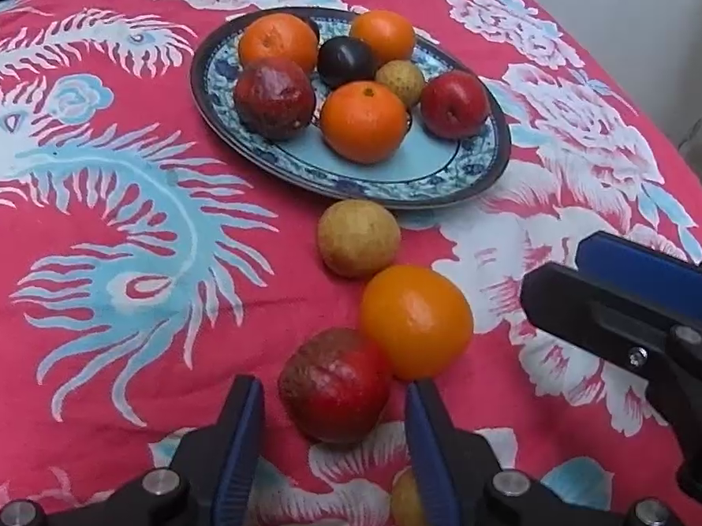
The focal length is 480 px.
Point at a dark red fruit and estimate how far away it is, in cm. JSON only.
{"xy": [337, 386], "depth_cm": 11.5}
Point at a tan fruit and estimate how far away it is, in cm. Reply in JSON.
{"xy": [359, 238], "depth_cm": 14.9}
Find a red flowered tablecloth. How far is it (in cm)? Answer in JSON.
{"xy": [35, 280], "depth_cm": 13.5}
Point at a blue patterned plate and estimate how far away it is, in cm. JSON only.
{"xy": [461, 189], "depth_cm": 18.3}
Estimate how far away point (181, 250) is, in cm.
15.5
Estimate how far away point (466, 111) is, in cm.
19.4
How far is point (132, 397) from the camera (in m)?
0.124
